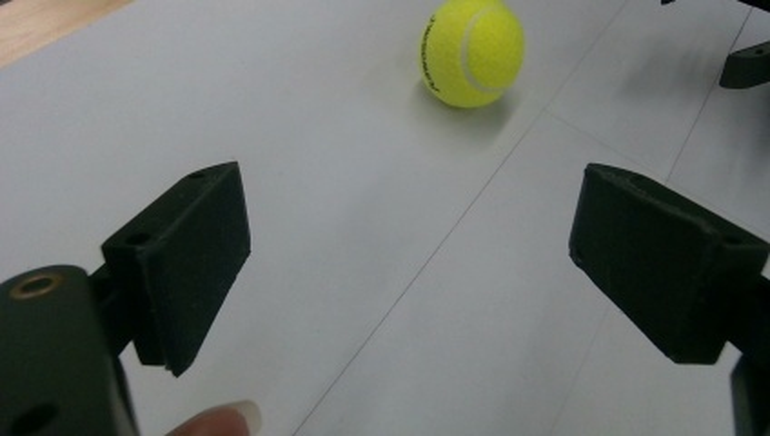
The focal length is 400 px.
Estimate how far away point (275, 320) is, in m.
0.192
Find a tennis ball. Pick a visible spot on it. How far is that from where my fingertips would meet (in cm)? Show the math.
Where the fingertips would meet: at (402, 201), depth ≈ 10.8 cm
Tennis ball: at (471, 48), depth ≈ 22.2 cm
Forward = object depth − fingertip depth = 22.2 − 10.8 = 11.4 cm
Right of the fingertips ≈ 4.4 cm
Down from the fingertips ≈ -9.2 cm
Straight-line distance = √(forward² + right² + down²) = √(11.4² + 4.4² + (-9.2)²) = 15.3 cm
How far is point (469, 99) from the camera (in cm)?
24.5
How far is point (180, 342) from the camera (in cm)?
7.3
